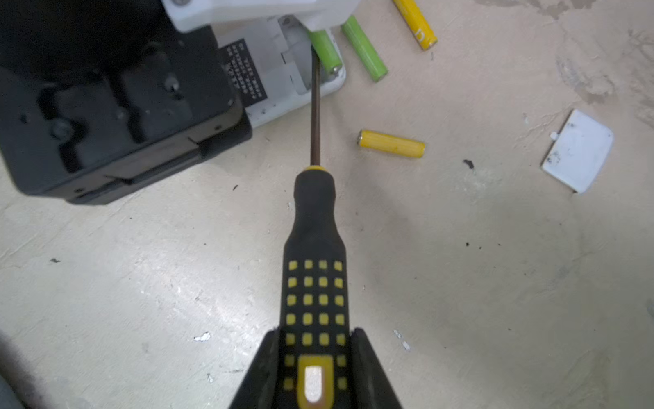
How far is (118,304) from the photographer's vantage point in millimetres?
168

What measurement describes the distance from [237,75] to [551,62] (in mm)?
221

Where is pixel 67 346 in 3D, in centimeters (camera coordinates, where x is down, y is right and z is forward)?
(8.1, -15.8, 16.5)

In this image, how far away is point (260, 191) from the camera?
0.587ft

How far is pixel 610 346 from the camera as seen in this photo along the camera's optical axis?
205mm

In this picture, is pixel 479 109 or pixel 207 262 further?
pixel 479 109

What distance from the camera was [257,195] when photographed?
7.04 inches

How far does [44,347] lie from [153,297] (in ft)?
0.225

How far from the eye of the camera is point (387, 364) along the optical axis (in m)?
0.187

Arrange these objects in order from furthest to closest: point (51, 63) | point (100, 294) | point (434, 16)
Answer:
point (434, 16)
point (100, 294)
point (51, 63)

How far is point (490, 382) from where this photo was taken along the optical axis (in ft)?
0.639

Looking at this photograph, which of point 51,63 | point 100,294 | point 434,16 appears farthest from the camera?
point 434,16

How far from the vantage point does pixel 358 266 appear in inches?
7.31

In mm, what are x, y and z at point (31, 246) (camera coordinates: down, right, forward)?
(24, -182, 163)

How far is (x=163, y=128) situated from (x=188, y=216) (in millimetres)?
107

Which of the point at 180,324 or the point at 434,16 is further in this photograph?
the point at 434,16

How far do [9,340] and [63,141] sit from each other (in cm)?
17.4

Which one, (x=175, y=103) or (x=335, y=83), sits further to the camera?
(x=335, y=83)

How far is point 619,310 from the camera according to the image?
0.678ft

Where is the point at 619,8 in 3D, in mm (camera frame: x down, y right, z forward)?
(-138, 218, 212)

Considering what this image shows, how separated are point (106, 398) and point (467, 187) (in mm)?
262

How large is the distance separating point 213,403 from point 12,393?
0.114 m

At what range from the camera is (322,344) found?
2.98 inches
